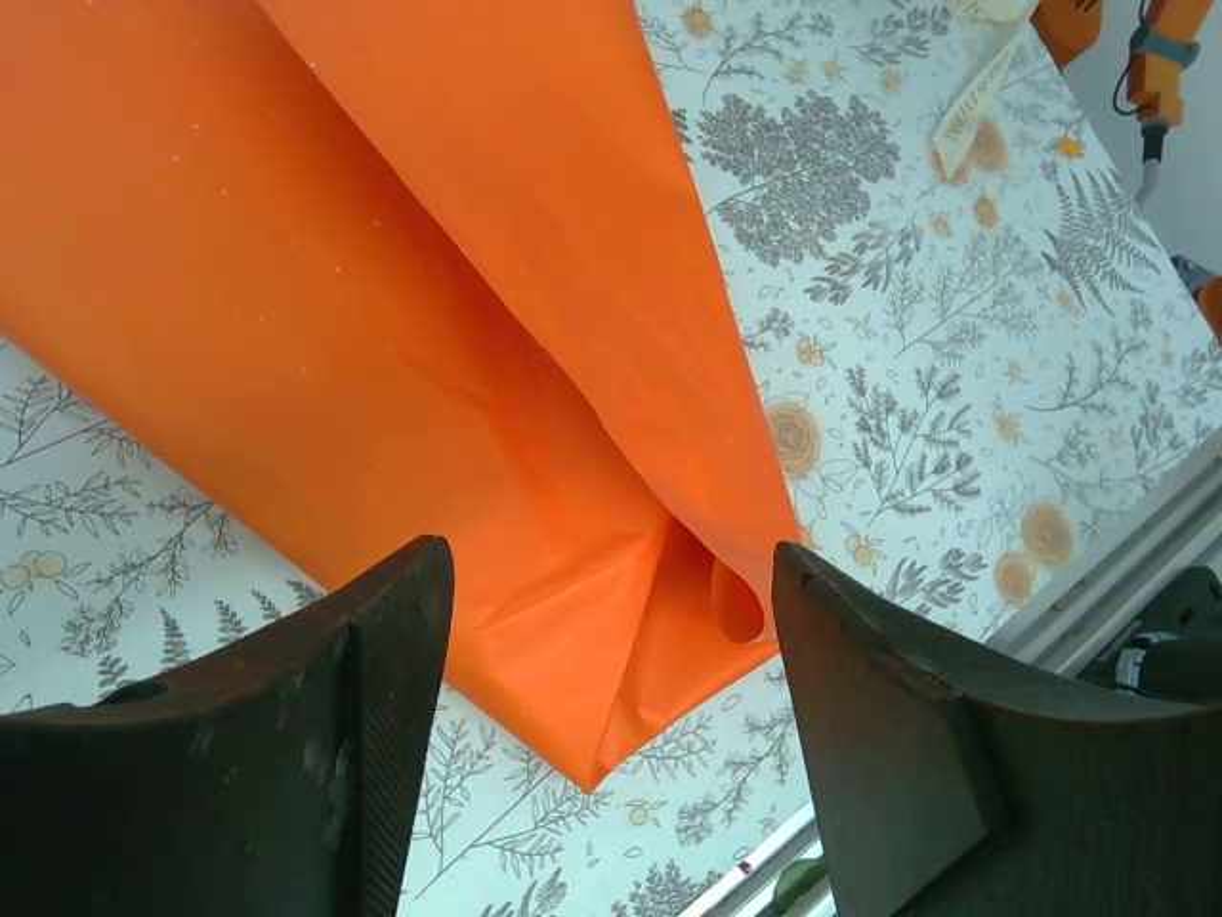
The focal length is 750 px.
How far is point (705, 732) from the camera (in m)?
0.332
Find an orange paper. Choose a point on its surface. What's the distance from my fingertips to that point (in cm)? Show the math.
Where the fingertips would meet: pixel (610, 554), depth ≈ 14.9 cm
Orange paper: pixel (375, 256), depth ≈ 29.1 cm
Forward = object depth - fingertip depth = 29.1 - 14.9 = 14.2 cm
Right of the fingertips ≈ -9.1 cm
Down from the fingertips ≈ -9.8 cm
Straight-line distance = sqrt(forward^2 + right^2 + down^2) = sqrt(14.2^2 + (-9.1)^2 + (-9.8)^2) = 19.5 cm
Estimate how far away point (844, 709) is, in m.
0.101
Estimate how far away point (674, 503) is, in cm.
27.6
